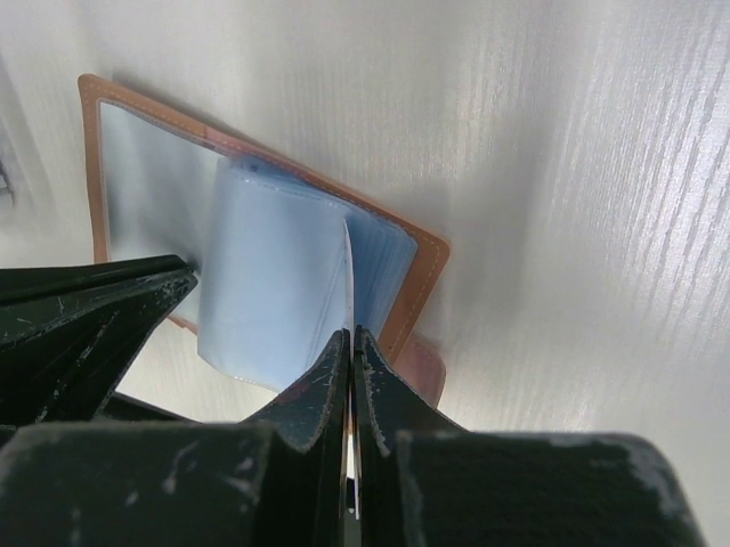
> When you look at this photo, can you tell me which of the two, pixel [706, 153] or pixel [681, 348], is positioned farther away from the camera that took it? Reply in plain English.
It's pixel [681, 348].
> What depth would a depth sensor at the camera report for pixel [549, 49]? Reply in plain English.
It's roughly 11.6cm from the lens.
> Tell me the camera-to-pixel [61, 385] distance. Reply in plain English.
The camera is 16.6cm from pixel [61, 385].
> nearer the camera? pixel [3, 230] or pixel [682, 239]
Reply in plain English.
Pixel [682, 239].
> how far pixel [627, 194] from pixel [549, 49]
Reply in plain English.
Around 4.5cm.
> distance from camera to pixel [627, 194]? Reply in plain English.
12.2cm, roughly.
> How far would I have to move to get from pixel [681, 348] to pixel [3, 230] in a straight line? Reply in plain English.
Looks like 33.3cm.
